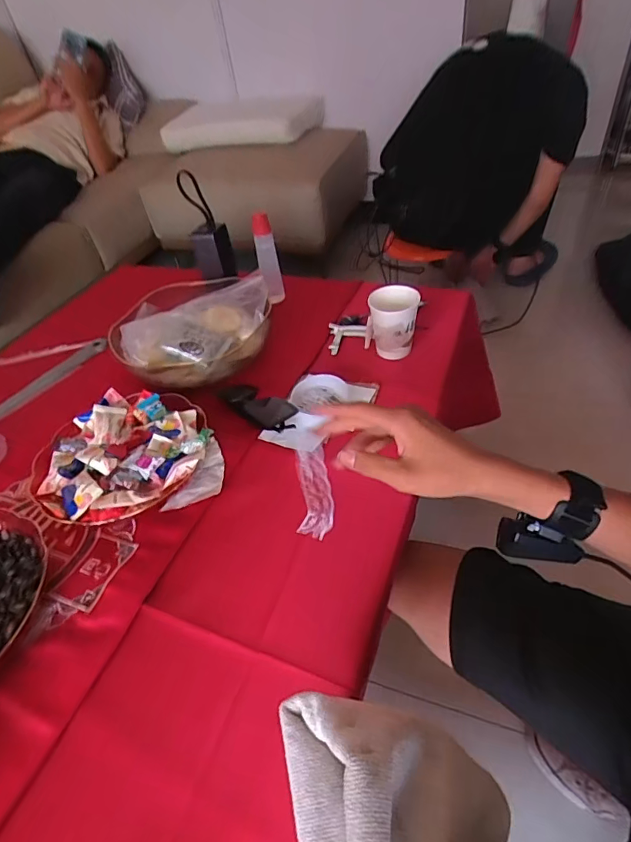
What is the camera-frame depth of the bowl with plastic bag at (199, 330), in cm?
65.7
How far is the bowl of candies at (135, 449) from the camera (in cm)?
53.0
